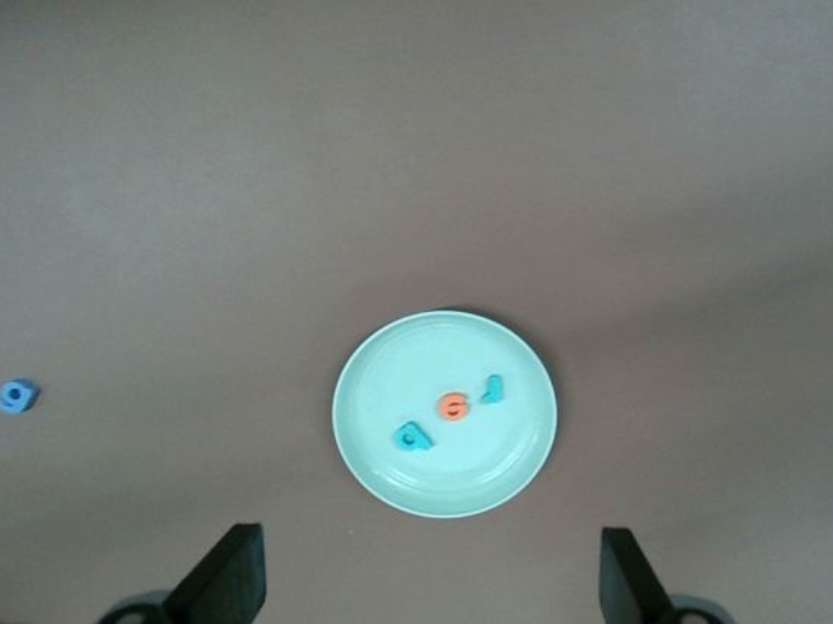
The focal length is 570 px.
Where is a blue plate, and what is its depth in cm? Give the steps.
Position in the image: (444, 397)
Edges: (333, 414), (555, 414)
Apparent span = 555 - 333 = 222 px
Real span ~ 19.8 cm
Distance from the camera = focal length * real span / apparent span = 570 * 19.8 / 222 = 50.8 cm
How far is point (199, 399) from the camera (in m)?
0.526
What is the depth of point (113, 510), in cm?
55.4
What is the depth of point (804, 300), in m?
0.510
